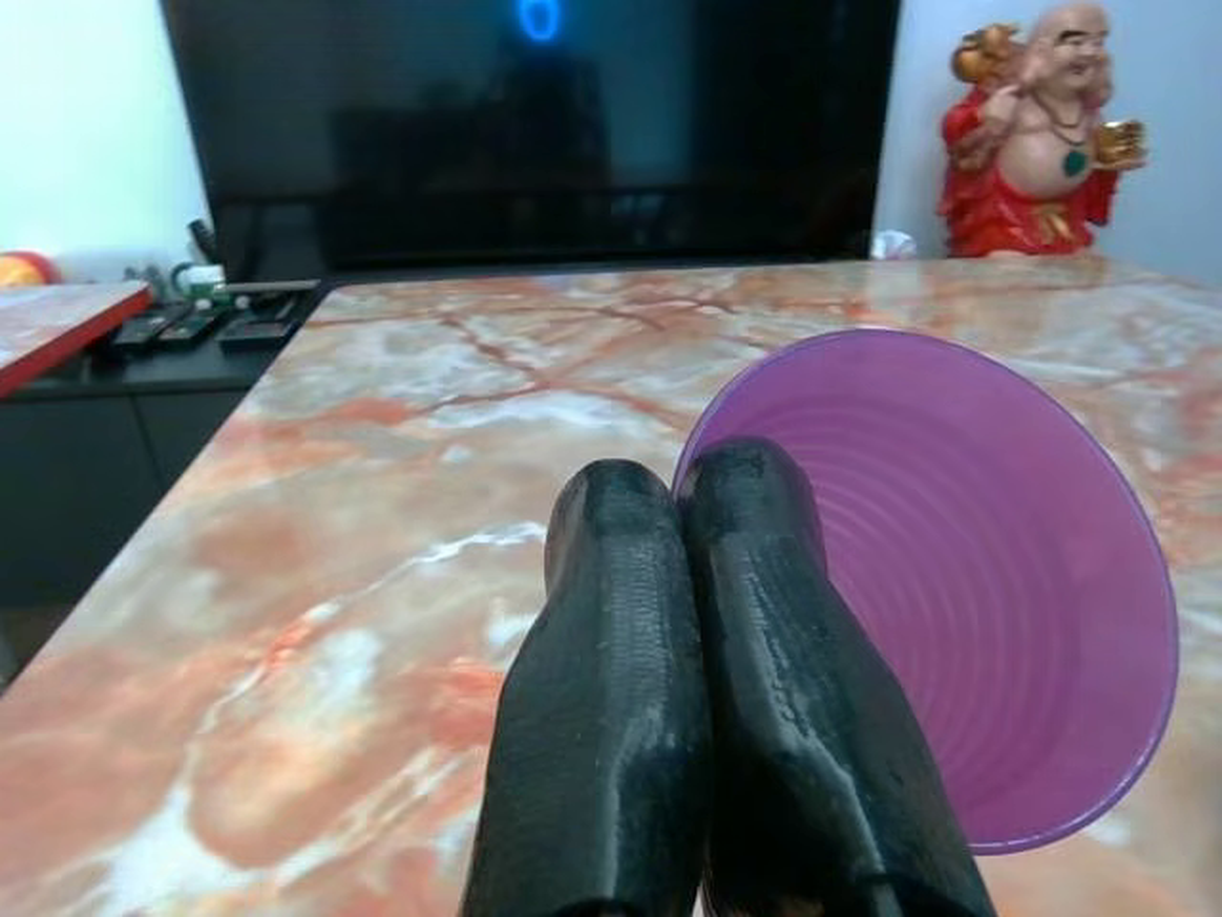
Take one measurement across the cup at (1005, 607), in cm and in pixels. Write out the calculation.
Actual size ≈ 7.8 cm
Endpoints: (793, 344), (1139, 774)
Size in the image = √((1139 − 793)² + (774 − 344)²) = 552 px
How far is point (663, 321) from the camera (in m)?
0.669
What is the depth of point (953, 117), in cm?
122.0
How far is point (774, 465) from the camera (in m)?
0.096
